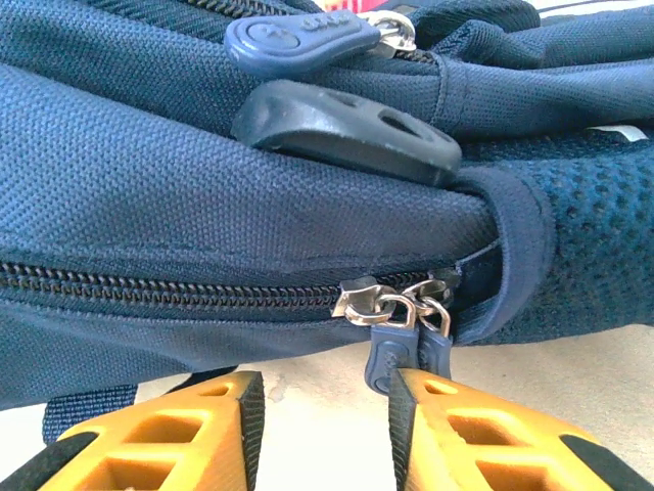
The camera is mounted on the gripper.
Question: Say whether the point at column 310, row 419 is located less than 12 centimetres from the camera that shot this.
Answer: nope

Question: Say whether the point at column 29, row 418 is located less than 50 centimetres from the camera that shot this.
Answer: yep

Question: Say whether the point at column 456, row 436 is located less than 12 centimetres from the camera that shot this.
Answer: yep

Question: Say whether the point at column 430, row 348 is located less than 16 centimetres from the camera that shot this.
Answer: yep

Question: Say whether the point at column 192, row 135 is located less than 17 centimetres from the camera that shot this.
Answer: yep

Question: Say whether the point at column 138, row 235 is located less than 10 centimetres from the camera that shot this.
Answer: yep

